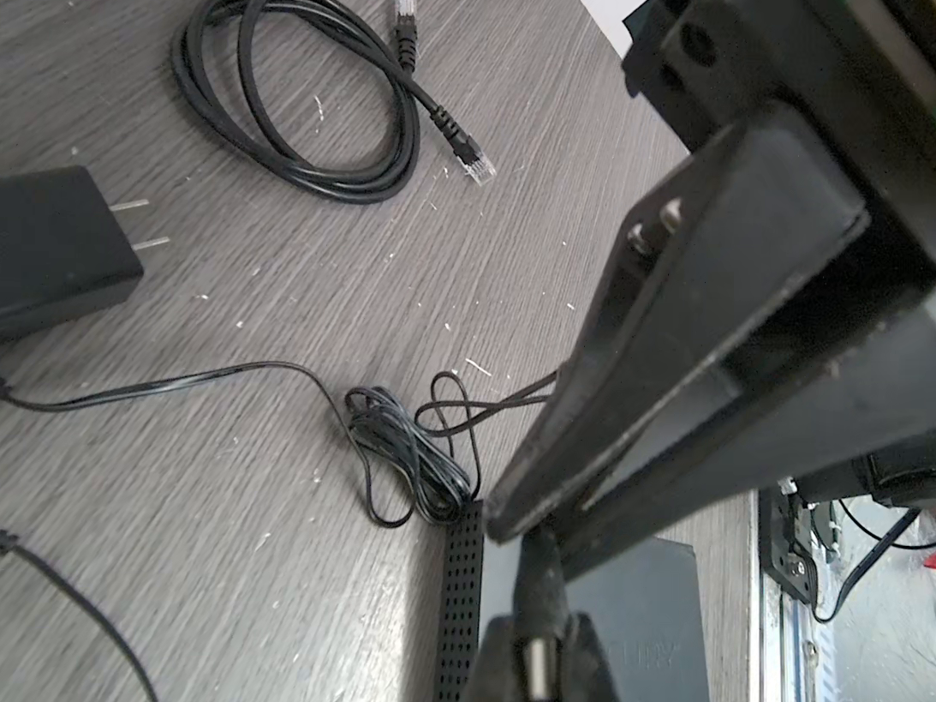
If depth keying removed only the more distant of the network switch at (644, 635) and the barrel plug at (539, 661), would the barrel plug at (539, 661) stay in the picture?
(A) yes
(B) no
A
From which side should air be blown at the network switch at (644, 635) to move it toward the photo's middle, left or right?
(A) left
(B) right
B
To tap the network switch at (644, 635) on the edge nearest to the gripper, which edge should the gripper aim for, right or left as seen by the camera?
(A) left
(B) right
A
